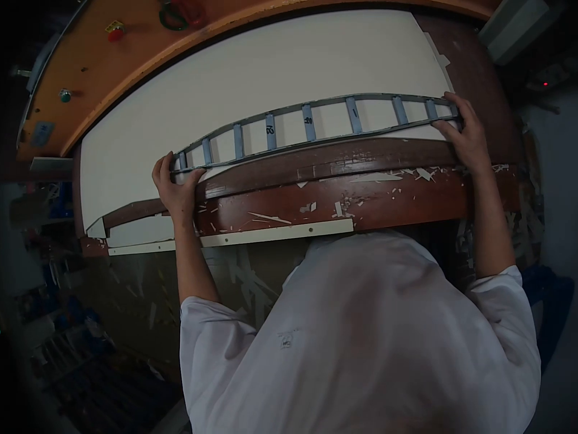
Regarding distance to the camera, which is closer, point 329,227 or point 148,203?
point 329,227

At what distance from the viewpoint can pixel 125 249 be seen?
1.852ft

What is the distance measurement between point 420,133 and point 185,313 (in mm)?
504

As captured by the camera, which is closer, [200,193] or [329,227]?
[329,227]

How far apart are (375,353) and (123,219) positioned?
708 millimetres

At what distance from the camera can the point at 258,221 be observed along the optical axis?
1.467 ft

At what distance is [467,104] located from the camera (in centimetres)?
24.7

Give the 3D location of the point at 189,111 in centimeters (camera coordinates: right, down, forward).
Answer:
(-48.9, -51.3, 91.3)

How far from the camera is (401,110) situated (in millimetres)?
309

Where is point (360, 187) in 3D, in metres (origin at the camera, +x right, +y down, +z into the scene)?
(0.129, -0.055, 0.389)

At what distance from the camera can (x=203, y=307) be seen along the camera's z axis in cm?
34.2

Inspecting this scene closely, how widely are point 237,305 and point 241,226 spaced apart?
1.357 m

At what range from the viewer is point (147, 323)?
2.105 m

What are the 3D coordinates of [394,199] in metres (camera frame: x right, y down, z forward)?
(0.192, -0.034, 0.373)

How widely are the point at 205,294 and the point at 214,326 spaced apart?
0.070 m

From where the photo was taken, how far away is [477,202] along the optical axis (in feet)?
0.915

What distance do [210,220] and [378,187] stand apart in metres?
0.355

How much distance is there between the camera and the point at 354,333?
187 mm

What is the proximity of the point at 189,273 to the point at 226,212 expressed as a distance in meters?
0.152

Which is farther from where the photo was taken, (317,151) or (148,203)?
(148,203)

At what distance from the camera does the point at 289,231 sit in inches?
16.01
